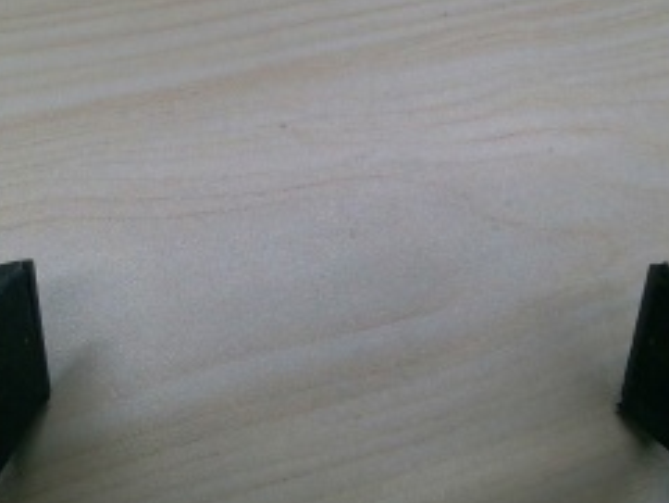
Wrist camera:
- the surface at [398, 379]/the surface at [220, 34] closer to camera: The surface at [398, 379].
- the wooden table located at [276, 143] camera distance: 12.0 cm.
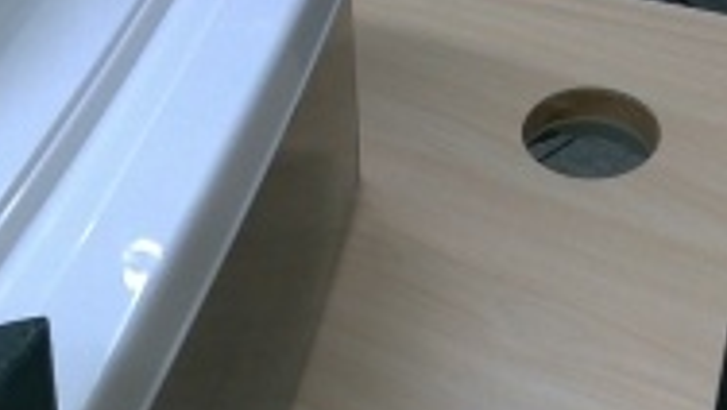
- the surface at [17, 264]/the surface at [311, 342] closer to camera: The surface at [17, 264].
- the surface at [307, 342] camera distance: 27.2 cm.
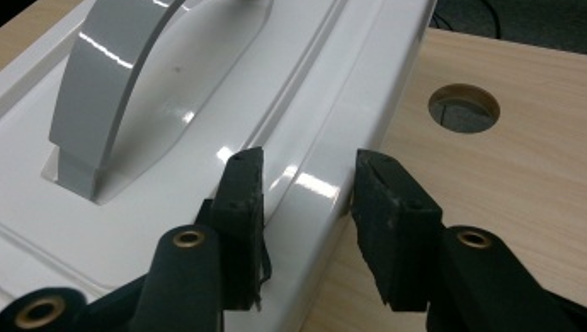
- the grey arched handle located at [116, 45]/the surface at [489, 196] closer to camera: The grey arched handle located at [116, 45].
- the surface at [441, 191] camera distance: 24.7 cm.
